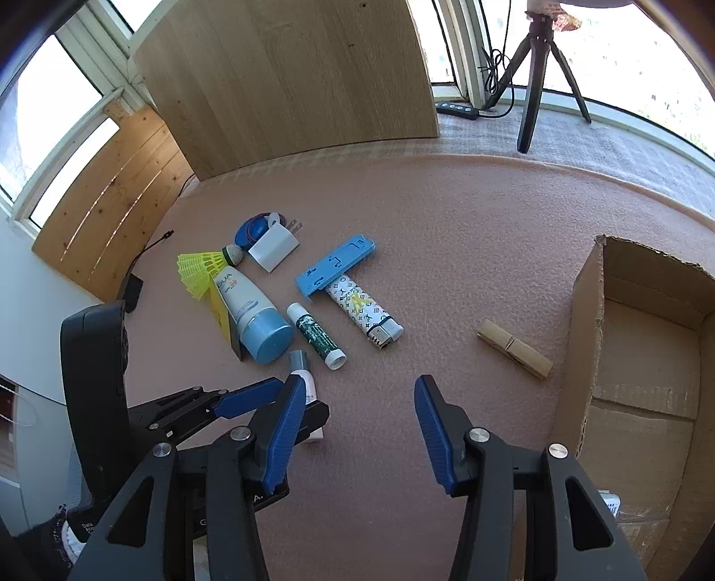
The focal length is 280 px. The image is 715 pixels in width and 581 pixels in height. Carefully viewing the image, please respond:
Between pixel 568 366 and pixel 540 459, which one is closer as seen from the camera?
pixel 540 459

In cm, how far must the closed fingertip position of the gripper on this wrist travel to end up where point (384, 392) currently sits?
6.8

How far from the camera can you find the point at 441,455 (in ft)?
0.245

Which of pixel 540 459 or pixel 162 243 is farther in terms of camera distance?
pixel 162 243

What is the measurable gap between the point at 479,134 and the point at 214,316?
402 mm

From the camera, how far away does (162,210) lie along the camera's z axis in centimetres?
52.3

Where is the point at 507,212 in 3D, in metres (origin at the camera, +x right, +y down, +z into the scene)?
(0.137, -0.090, 0.218)

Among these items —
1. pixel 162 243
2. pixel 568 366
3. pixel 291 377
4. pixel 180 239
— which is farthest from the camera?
pixel 162 243

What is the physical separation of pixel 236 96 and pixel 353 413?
0.493 meters

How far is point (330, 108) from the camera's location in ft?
1.032

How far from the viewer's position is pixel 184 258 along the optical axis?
0.914 feet

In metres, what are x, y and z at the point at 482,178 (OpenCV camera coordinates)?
(0.129, -0.140, 0.246)

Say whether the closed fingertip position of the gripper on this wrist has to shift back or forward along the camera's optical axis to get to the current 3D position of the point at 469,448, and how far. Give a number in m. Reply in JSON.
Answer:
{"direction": "back", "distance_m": 0.057}

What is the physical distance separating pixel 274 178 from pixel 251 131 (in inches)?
4.51

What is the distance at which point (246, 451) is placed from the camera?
71 millimetres

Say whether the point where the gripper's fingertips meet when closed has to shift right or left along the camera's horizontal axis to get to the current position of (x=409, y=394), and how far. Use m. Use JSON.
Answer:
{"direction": "right", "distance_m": 0.034}

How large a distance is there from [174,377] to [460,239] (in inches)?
13.83

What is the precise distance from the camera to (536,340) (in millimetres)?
166

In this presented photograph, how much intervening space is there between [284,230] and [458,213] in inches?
6.89

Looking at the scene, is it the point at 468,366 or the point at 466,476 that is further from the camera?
the point at 468,366

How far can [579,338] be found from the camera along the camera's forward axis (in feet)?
0.419

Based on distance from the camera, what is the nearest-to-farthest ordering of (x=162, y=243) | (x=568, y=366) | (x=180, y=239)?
(x=568, y=366), (x=180, y=239), (x=162, y=243)

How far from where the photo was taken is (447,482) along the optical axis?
65mm

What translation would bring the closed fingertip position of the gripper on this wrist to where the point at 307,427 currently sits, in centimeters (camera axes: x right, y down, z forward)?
(-3.4, 3.7, 3.2)

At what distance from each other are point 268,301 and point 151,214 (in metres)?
0.542

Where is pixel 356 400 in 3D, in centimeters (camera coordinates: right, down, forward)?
(-0.2, 6.6, 19.6)

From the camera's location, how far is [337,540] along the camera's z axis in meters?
0.150
